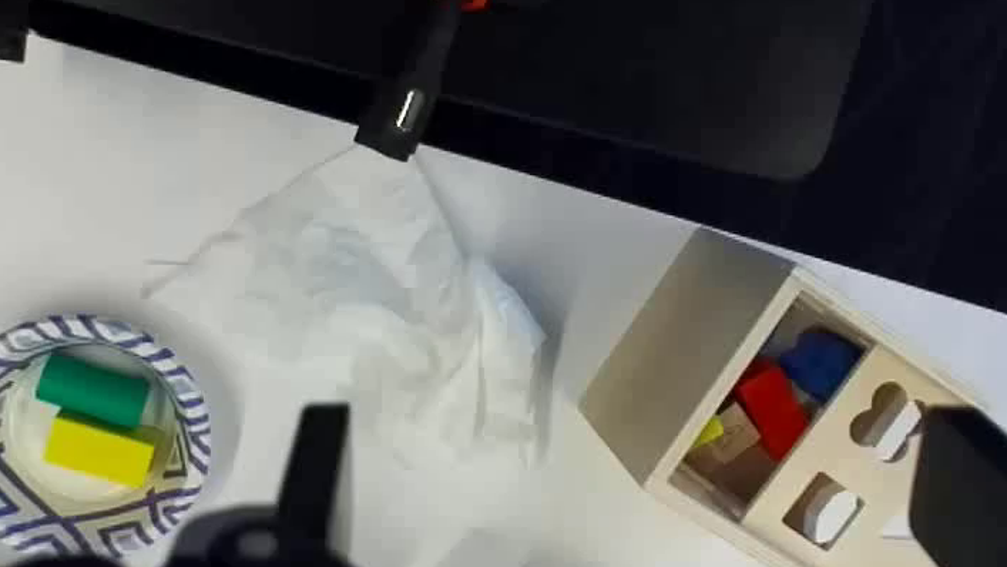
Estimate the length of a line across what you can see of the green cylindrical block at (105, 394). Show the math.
True size ≈ 6.2 cm
Edges: (40, 375), (145, 406)
Size in pixels = √((145 - 40)² + (406 - 375)²) = 109 px
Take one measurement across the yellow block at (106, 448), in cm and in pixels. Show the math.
True size ≈ 6.1 cm
Edges: (49, 434), (151, 459)
Size in pixels = √((151 - 49)² + (459 - 434)²) = 105 px
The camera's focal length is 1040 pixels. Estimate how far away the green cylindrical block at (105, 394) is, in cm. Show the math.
Depth = focal length × true size / size in pixels = 1040 × 6.2 / 109 = 59.2 cm
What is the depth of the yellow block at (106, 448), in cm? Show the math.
Depth = focal length × true size / size in pixels = 1040 × 6.1 / 105 = 60.4 cm
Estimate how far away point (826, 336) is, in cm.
63.0
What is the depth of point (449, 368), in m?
0.628
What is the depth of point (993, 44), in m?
1.600
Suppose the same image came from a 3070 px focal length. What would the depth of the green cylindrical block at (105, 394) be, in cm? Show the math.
Depth = focal length × true size / size in pixels = 3070 × 6.2 / 109 = 174.6 cm
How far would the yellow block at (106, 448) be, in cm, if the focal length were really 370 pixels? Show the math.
Depth = focal length × true size / size in pixels = 370 × 6.1 / 105 = 21.5 cm
